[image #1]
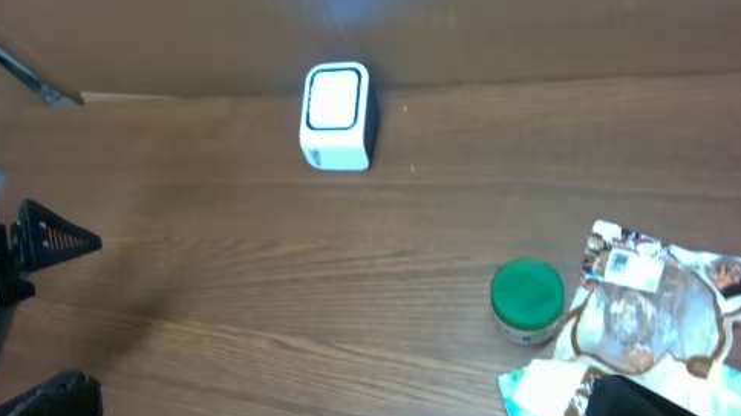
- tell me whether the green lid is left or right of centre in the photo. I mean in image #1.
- right
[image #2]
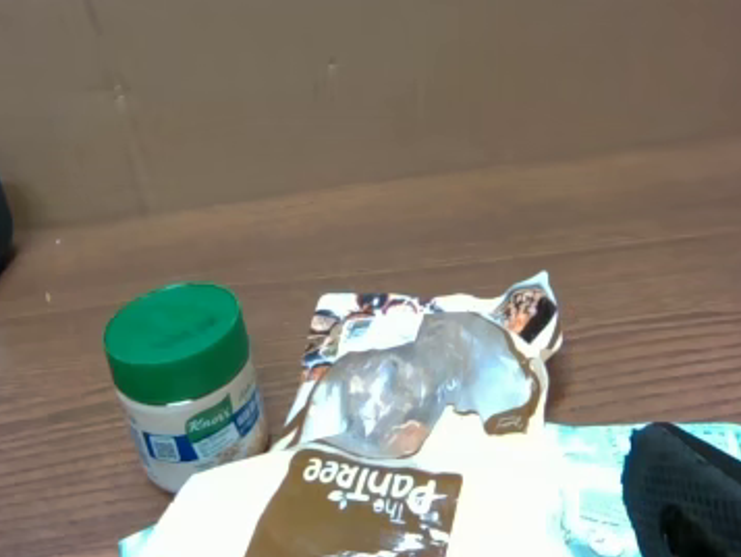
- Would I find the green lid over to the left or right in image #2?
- left
